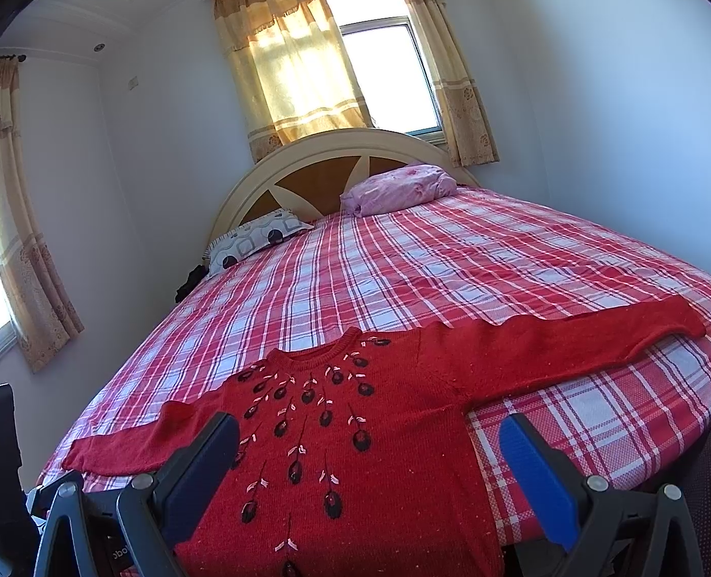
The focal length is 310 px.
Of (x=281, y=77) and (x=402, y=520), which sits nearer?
(x=402, y=520)

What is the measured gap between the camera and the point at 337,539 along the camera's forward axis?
0.212 m

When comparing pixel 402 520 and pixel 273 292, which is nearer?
pixel 402 520

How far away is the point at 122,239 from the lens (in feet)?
5.766

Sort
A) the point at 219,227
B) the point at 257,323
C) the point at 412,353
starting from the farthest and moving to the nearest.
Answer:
the point at 219,227 > the point at 257,323 > the point at 412,353

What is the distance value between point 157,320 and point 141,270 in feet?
1.289

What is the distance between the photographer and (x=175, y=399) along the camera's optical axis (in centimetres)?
52.4

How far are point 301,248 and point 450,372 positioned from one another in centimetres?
109.2

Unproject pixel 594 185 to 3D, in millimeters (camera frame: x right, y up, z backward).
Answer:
(1426, 682, -1422)

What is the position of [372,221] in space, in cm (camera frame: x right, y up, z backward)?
(7.6, 30.1, -138.5)

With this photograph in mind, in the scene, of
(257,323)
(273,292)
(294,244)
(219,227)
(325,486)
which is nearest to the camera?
(325,486)

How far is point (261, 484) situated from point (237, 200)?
195.5 cm

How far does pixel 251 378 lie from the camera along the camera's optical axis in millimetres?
498

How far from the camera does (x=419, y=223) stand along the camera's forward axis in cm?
116.3

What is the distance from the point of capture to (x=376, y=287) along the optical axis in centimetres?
69.7

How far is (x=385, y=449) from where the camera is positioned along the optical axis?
28.6 centimetres

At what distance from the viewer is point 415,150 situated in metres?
1.835

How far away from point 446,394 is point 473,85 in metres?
2.094

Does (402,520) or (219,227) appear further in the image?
(219,227)

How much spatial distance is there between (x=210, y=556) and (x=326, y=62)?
7.489ft

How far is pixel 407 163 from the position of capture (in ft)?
6.121

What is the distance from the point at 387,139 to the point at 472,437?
6.225 ft

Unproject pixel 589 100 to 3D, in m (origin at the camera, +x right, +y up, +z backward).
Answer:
(1.295, 1.136, -1.159)
